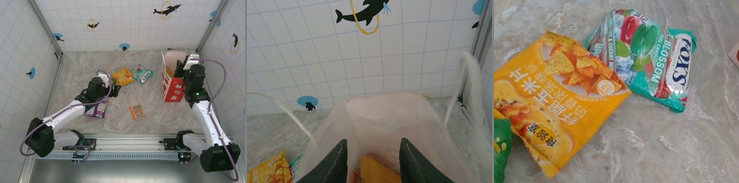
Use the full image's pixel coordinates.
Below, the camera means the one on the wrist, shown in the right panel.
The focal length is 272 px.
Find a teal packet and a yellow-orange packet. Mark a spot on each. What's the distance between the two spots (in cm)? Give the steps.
Teal packet: at (648, 58), depth ≈ 34.1 cm
Yellow-orange packet: at (548, 99), depth ≈ 29.3 cm
Gap in the image plane ≈ 12.8 cm
Depth gap = 34.1 − 29.3 = 4.8 cm
Distance = √(gap in the image plane² + depth gap²) = √(12.8² + 4.8²) = 13.7 cm
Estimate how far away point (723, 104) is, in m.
0.372
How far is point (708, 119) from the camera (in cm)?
35.2
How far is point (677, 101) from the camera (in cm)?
33.9
